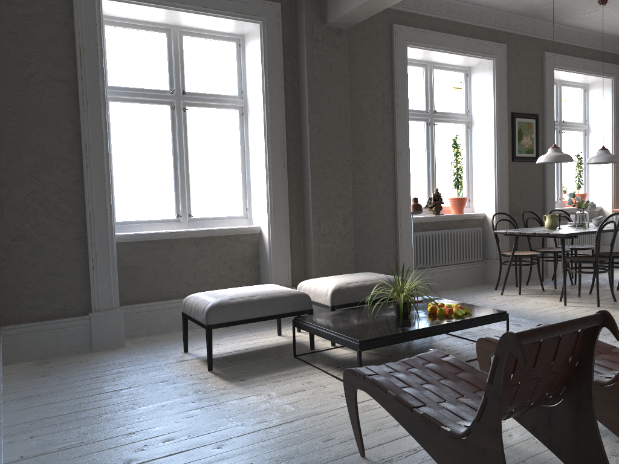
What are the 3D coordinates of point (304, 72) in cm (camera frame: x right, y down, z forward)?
(-26, -149, 499)

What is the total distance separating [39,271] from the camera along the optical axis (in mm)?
4038

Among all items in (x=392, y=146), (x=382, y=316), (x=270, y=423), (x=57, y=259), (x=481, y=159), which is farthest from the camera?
(x=481, y=159)

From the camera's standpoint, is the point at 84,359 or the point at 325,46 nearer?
the point at 84,359

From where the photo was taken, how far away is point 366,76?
218 inches

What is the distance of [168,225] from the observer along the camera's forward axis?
490cm

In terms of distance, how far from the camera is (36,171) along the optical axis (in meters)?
4.00

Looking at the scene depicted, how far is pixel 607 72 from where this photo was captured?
25.4ft

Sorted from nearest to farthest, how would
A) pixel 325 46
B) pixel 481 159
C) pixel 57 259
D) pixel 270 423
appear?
pixel 270 423 → pixel 57 259 → pixel 325 46 → pixel 481 159

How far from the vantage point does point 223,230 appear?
195 inches

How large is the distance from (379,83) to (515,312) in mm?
2709

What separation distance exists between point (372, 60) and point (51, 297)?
3.74m

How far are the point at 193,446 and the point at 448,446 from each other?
1256 millimetres

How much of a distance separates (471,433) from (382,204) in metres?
4.05

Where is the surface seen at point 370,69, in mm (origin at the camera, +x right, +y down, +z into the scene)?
(392, -1689, 5572)

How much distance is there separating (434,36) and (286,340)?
3781 mm

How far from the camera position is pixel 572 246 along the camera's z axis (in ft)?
22.3

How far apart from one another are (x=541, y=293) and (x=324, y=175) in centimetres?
287

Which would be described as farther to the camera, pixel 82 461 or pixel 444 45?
pixel 444 45

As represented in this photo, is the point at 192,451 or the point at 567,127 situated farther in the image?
the point at 567,127

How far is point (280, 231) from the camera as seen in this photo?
5054 millimetres

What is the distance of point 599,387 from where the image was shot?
2.30m

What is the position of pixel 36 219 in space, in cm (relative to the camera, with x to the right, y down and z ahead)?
(-222, -9, 402)
